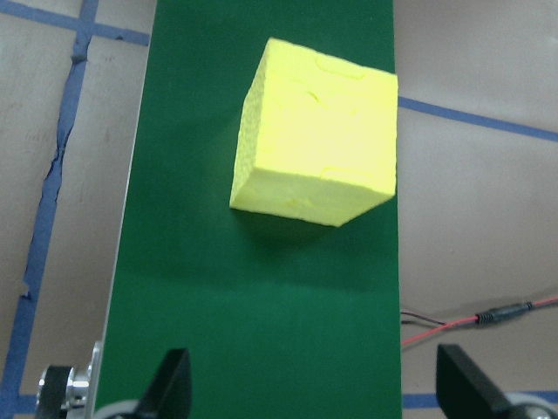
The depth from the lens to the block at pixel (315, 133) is 16.5 centimeters.
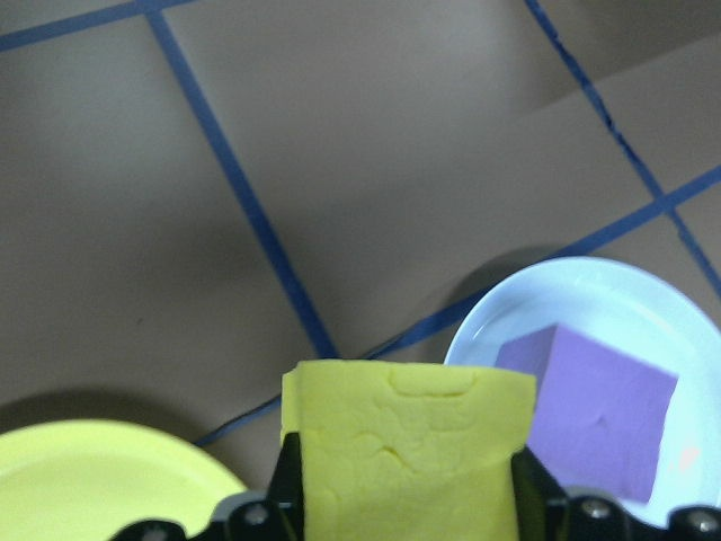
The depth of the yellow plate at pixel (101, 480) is 23.5 centimeters.
